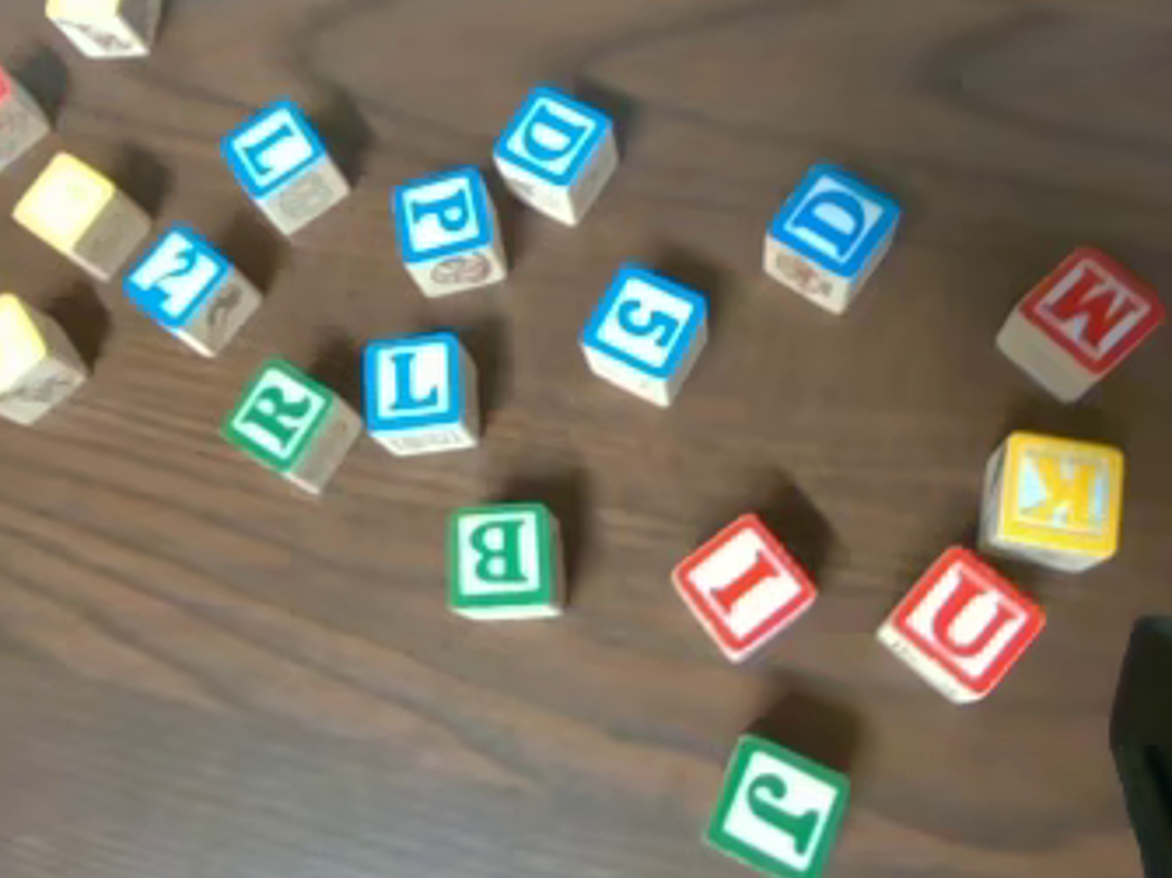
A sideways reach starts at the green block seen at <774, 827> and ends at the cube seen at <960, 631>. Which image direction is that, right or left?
right
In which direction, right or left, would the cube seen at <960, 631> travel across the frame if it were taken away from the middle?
right
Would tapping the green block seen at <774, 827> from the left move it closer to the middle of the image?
no
